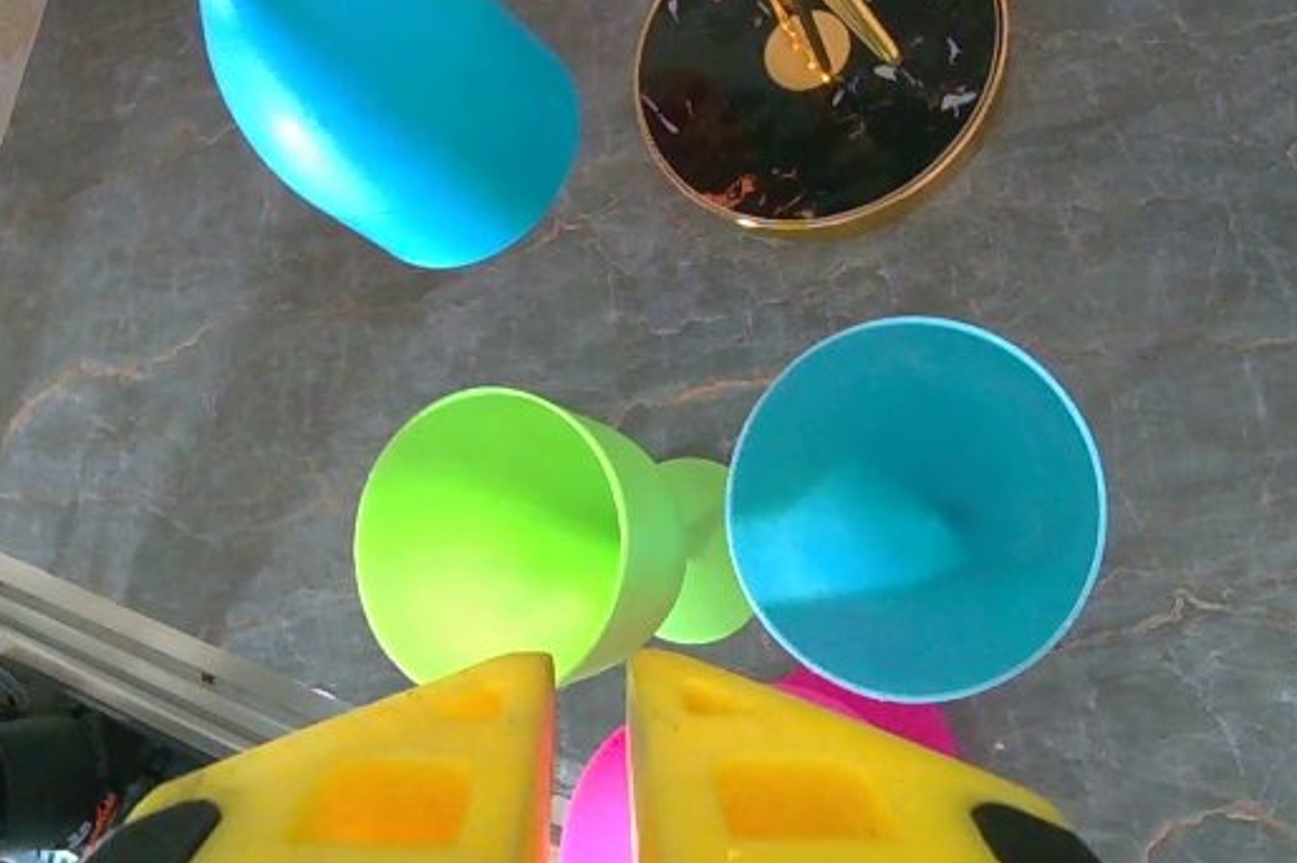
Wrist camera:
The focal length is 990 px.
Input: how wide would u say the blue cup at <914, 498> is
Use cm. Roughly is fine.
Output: 8 cm
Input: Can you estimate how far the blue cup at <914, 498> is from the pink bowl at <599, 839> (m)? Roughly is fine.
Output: 0.15 m
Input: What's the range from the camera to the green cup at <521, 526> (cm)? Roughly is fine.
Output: 33 cm
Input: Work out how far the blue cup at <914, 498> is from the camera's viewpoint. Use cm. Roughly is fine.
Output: 31 cm
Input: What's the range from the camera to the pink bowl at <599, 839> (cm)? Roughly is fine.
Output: 23 cm
